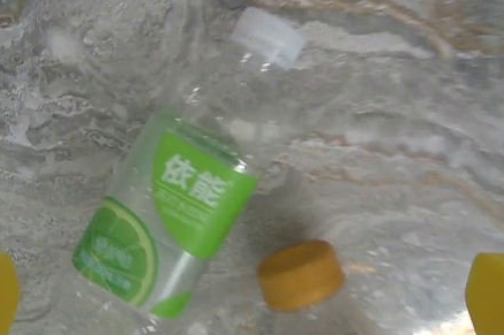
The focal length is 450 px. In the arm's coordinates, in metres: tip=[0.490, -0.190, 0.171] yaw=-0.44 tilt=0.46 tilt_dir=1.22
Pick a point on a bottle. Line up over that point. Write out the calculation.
Bottle: pixel (180, 189)
Spot straight below the gripper: (250, 194)
Gap right in the picture ≈ -0.029 m
Gap up in the picture ≈ 0.003 m
Picture right, in the arm's axes = (cos(yaw), sin(yaw)) = (cos(-0.44), sin(-0.44)) = (0.905, -0.426)
Picture up, in the arm's axes = (-sin(yaw), cos(yaw)) = (0.426, 0.905)
Move = gap right * picture right + gap up * picture up = -0.029 * (0.905, -0.426) + 0.003 * (0.426, 0.905) = (-0.025, 0.015) m
Goal = tip + move = (0.490, -0.190) + (-0.025, 0.015) = (0.465, -0.175) m
Distance to move = sqrt((-0.025)^2 + 0.015^2) = 0.029 m
Already lined up (within 0.02 m)? 0.029 >= 0.02, so no
